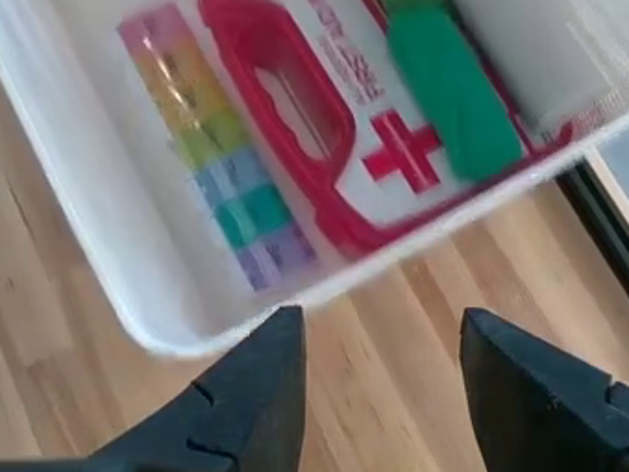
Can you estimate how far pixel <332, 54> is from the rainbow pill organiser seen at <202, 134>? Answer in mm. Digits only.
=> 111
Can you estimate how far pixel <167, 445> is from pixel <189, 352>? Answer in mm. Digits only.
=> 158
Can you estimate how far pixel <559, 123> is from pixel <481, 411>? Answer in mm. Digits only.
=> 293
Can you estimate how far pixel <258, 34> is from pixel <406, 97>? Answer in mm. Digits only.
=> 107
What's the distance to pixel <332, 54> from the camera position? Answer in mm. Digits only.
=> 385
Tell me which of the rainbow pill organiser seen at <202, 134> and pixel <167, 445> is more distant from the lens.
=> rainbow pill organiser seen at <202, 134>
